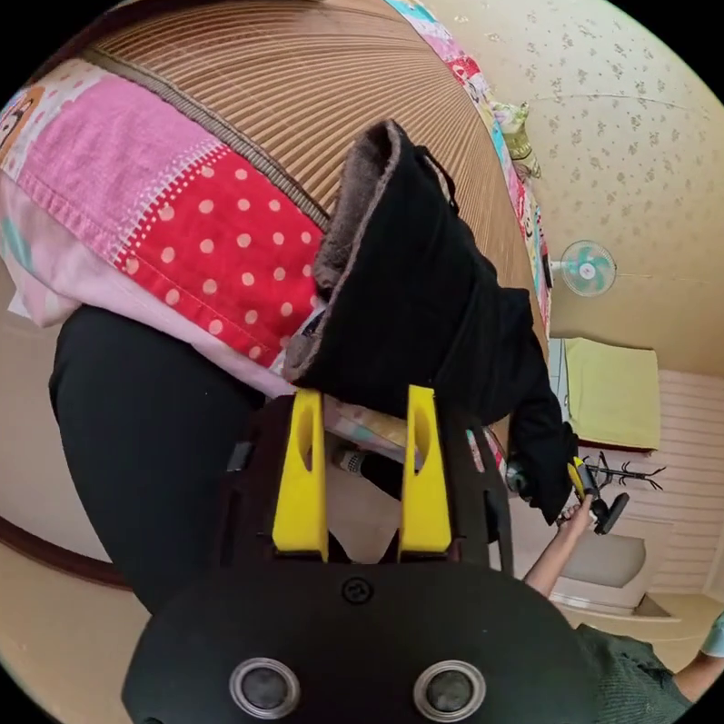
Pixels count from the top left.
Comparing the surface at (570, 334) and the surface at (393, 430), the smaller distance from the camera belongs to the surface at (393, 430).
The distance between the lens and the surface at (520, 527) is 90.8 inches.
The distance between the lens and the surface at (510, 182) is 43.1 inches.
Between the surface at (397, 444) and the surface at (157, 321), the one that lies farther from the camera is the surface at (397, 444).
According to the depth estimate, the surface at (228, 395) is 7.3 inches from the camera.
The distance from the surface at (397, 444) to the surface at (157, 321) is 12.8 inches.
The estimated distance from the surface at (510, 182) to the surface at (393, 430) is 61.2 inches.
